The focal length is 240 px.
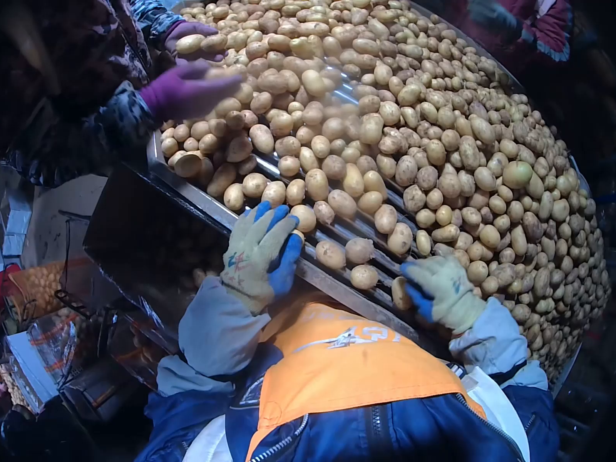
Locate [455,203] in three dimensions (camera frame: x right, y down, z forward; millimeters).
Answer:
(321, -56, 437)

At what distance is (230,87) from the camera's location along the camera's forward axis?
304 mm

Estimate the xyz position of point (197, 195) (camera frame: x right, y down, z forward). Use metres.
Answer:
(-0.202, -0.065, 0.397)

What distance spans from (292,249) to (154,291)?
1.338 feet

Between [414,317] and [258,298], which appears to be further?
[414,317]

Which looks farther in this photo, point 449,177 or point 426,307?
point 449,177

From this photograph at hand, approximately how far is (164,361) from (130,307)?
37.9 centimetres

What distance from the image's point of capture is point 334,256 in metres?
0.42

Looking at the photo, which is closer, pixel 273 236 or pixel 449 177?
pixel 273 236

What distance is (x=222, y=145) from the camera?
1.382ft

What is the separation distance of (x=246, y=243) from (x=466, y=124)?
48.5cm

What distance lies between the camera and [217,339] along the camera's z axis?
262 mm

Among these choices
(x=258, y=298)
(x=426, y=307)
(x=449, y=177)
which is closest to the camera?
(x=258, y=298)

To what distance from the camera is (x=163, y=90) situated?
0.25 meters

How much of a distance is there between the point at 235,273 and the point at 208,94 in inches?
10.62

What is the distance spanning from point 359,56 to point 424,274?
49.5cm

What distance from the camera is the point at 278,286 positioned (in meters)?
0.31

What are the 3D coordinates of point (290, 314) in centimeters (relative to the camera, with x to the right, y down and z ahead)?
(-3.4, 16.7, 45.1)

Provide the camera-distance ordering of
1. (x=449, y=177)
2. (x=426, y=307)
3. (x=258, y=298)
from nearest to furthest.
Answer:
(x=258, y=298) < (x=426, y=307) < (x=449, y=177)

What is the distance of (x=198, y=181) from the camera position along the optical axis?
16.29 inches

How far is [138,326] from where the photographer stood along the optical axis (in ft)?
1.62

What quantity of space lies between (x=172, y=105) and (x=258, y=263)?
0.27 meters

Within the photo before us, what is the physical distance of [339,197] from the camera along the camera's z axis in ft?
1.37
